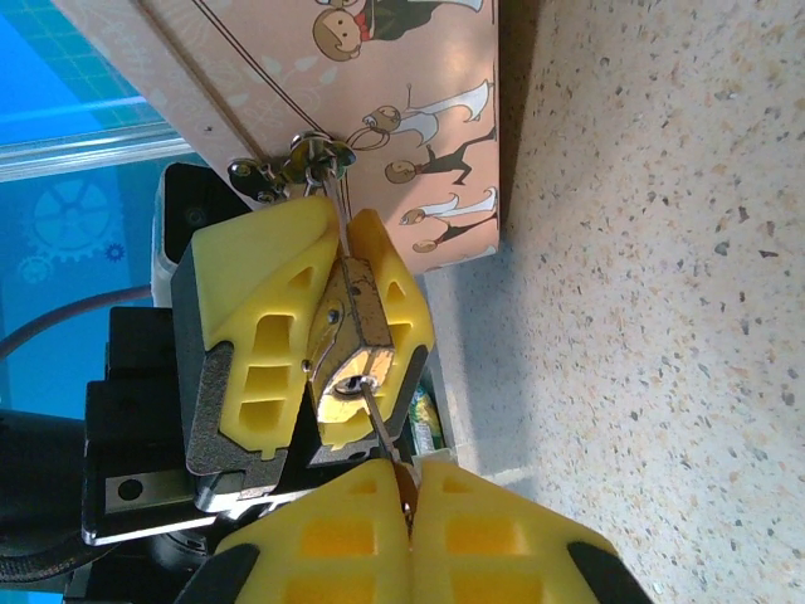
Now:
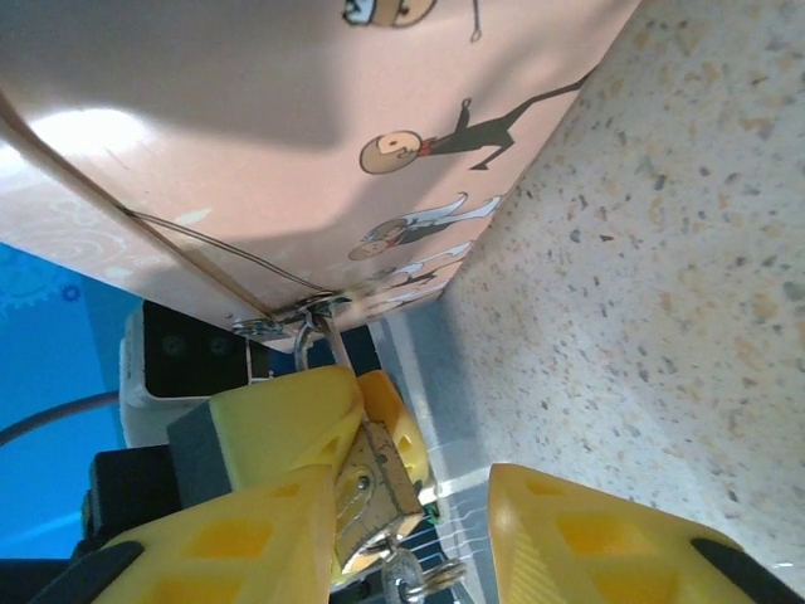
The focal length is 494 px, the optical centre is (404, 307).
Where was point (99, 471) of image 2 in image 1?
moved
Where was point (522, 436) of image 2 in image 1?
[595, 443]
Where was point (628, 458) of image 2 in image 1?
[743, 481]
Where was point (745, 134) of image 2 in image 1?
out of view
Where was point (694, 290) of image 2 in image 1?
out of view
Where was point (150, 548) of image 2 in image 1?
on the gripper
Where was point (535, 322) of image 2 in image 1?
[641, 331]
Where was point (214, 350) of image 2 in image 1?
hidden
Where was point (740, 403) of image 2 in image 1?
out of view
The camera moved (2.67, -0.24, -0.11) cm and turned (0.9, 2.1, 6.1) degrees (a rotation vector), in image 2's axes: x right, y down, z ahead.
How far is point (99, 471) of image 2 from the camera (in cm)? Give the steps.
In image 1: it moved, so can't triangulate
Depth ≈ 14.9 cm
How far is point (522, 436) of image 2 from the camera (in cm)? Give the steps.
In image 1: (595, 443)
Lens distortion: small
Corrected for the turn = (595, 443) rotated by (-0.9, -2.1, -6.1) degrees = (589, 429)
Parallax in x = 589 − 522 = 67 px
Pixels from centre = 589 − 404 = 185 px
Depth = (focal length × move right − pixels from centre × move ahead) / parallax = (494 × 2.67 − 185 × (-0.11)) / 67 = (1318.98 − (-20.35)) / 67 = 1339.33 / 67 = 20.0 cm
